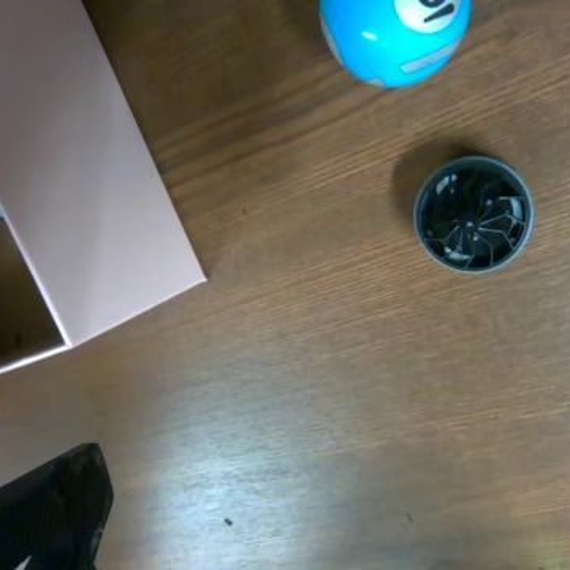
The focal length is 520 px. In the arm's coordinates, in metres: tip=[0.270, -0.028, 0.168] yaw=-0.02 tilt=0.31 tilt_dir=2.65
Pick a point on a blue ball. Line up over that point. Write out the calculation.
Blue ball: pixel (395, 38)
Spot straight below the gripper: (451, 264)
Offset right in the image ~ -0.023 m
Offset up in the image ~ 0.094 m
Image right, in the arm's axes = (cos(yaw), sin(yaw)) = (cos(-0.02), sin(-0.02)) = (1.000, -0.020)
Image up, in the arm's axes = (-sin(yaw), cos(yaw)) = (0.020, 1.000)
Move = offset right * image right + offset up * image up = -0.023 * (1.000, -0.020) + 0.094 * (0.020, 1.000) = (-0.021, 0.094) m
Target = tip + move = (0.270, -0.028) + (-0.021, 0.094) = (0.249, 0.066) m
Length of the move = sqrt((-0.021)**2 + 0.094**2) = 0.096 m
Lined up before moving (within 0.02 m)? 0.096 >= 0.02, so no
